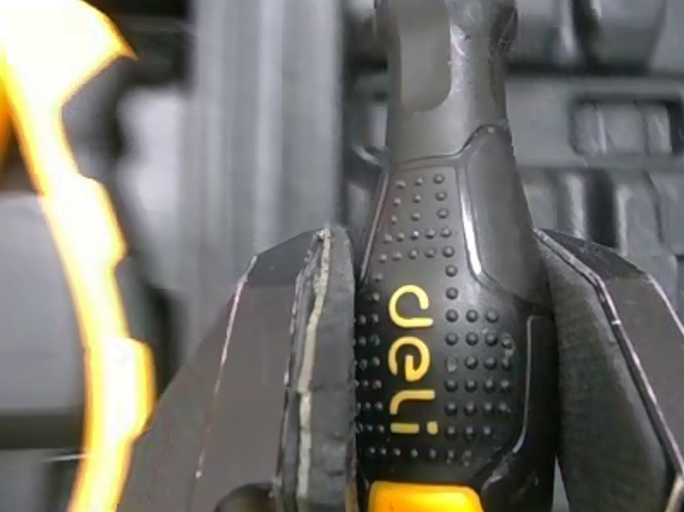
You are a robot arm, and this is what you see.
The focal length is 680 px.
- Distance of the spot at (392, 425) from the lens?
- 76 mm
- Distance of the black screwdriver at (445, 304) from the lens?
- 76 mm
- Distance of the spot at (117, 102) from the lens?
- 119 mm
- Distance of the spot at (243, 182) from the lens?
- 117 mm
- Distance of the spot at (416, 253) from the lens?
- 79 mm
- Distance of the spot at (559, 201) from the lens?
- 127 mm
